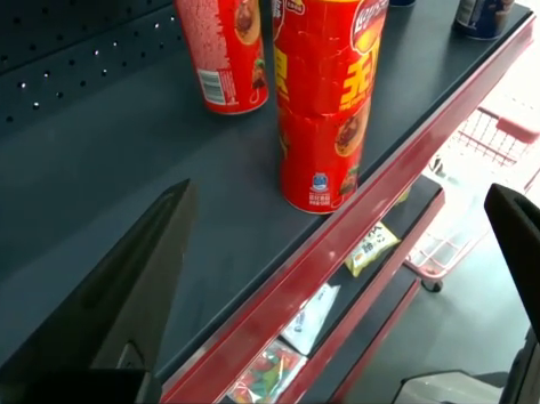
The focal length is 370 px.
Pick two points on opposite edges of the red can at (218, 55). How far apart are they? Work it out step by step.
Real span ≈ 6.2 cm
Opposite edges: (191, 58), (263, 51)
Apparent span = √((263 - 191)² + (58 - 51)²) = 72 px
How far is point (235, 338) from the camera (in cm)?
25.4
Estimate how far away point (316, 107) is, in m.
0.24
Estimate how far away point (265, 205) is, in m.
0.31
